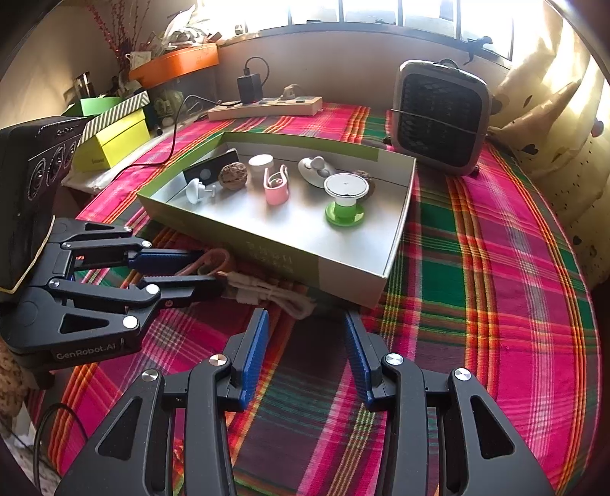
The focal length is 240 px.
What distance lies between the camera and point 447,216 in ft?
0.627

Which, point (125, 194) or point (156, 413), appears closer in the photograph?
point (156, 413)

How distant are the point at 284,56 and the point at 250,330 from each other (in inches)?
25.66

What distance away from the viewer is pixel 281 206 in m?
0.207

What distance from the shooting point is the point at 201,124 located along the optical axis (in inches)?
17.43

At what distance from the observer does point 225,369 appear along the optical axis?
0.073 m

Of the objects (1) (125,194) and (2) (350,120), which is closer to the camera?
(1) (125,194)

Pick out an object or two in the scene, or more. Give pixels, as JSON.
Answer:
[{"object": "bundled beige cable", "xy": [275, 294]}]

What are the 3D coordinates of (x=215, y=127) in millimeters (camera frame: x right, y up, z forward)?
(-181, 266, 409)

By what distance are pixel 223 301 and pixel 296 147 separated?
18.2 cm

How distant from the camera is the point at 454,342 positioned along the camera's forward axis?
11.8cm

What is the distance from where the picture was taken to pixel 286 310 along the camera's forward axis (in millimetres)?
144

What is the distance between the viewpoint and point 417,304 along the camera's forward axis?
0.139 m

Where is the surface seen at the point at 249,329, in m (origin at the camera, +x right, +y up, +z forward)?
(-0.023, -0.032, 0.097)

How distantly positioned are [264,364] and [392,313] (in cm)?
8.3

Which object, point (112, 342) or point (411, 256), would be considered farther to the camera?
point (411, 256)

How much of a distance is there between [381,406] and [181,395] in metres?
0.068

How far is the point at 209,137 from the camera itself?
0.365m
